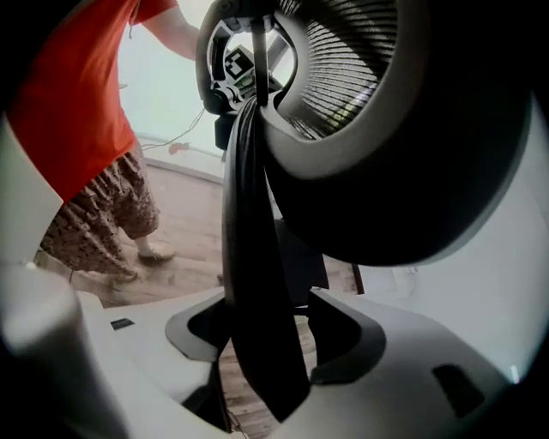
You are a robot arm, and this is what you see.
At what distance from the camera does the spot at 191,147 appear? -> 1.213 m
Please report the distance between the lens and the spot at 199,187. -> 1.144 m
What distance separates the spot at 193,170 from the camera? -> 1.113 m
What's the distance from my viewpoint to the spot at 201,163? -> 1.199 m
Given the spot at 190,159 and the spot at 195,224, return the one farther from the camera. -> The spot at 190,159
